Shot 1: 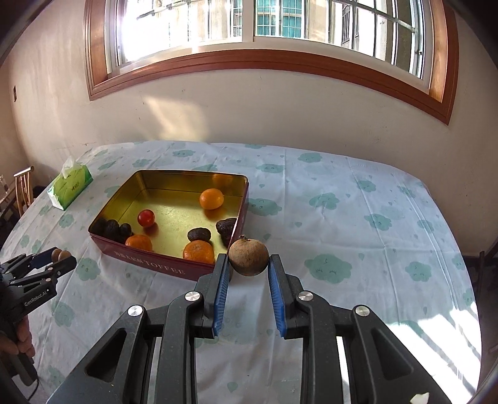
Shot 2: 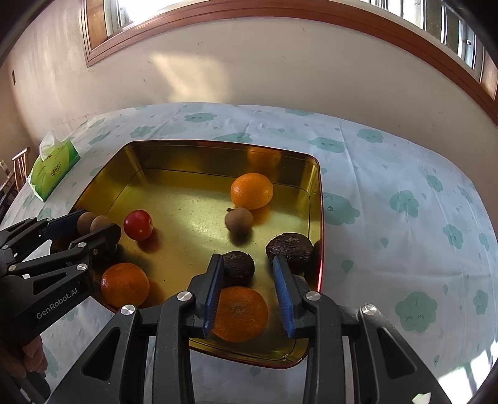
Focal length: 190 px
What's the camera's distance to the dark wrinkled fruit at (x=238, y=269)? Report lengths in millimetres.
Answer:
Close to 130 millimetres.
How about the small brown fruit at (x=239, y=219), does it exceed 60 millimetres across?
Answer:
no
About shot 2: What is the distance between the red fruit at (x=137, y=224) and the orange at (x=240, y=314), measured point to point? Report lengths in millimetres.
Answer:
Approximately 121 millimetres.
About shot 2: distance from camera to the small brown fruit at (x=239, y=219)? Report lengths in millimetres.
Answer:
Roughly 165 millimetres from the viewpoint.
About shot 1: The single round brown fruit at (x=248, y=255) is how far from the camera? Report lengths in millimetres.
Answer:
That's 110 millimetres.
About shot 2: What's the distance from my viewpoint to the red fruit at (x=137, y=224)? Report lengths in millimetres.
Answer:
The red fruit at (x=137, y=224) sits about 157 millimetres away.
